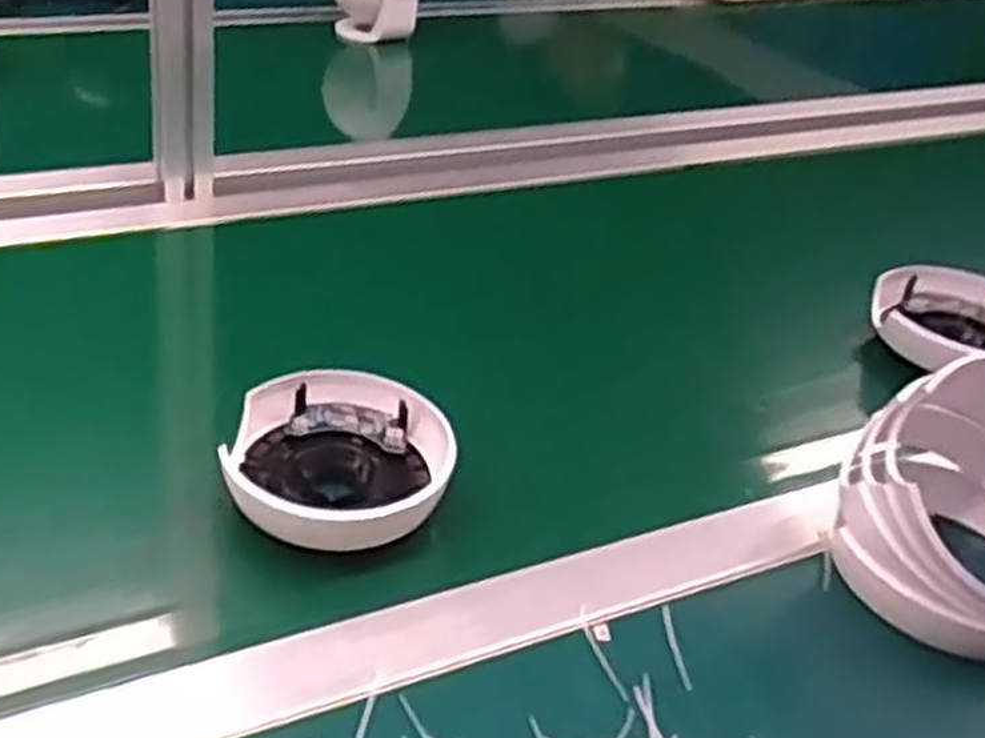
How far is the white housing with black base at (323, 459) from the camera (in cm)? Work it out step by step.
Endpoints: (217, 459), (457, 459)
True size ≈ 12.2 cm
Size in pixels = 457 - 217 = 240 px
Focal length ≈ 1040 px
Depth = focal length * true size / size in pixels = 1040 * 12.2 / 240 = 52.9 cm
